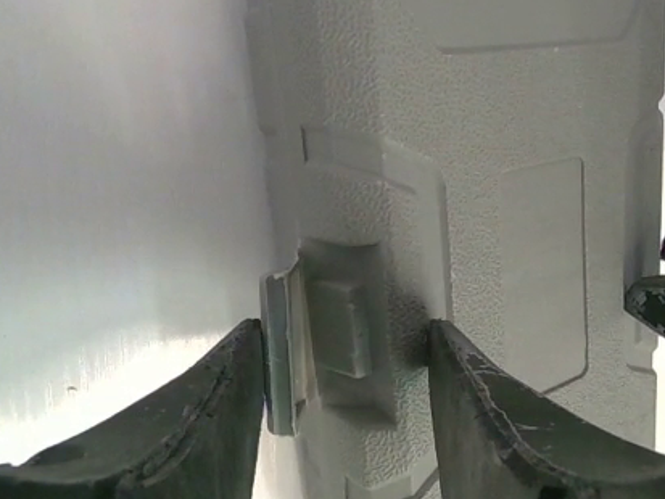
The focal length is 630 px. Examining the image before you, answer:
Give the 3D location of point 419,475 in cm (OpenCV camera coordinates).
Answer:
(2.1, 5.5, 15.2)

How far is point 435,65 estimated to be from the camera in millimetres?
138

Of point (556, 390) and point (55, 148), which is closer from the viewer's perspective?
point (55, 148)

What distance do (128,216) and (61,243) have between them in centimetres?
1.6

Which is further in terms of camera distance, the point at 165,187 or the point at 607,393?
the point at 607,393

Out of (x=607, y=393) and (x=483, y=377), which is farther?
(x=607, y=393)

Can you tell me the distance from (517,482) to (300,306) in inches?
3.32

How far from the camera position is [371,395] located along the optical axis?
146mm

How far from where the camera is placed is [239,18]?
0.160m

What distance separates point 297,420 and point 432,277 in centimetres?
4.6

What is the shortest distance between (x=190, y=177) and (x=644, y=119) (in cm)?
12.8

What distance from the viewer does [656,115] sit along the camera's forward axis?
18.0cm

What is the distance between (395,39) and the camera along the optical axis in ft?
0.433

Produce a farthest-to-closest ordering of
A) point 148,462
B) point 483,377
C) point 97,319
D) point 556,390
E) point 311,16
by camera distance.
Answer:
point 556,390
point 97,319
point 311,16
point 483,377
point 148,462

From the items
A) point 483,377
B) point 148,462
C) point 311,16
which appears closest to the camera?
point 148,462

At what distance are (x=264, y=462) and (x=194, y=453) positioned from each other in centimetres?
11.0

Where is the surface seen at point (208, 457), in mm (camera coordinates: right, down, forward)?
(-18, 30, 89)

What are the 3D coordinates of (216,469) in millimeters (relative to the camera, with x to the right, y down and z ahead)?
(-17, 33, 94)

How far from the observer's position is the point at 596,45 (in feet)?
0.533

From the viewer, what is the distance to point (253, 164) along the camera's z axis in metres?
0.168

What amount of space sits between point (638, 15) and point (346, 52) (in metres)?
0.093

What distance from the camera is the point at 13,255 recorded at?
0.142 meters

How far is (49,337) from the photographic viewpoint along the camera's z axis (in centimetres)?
14.9
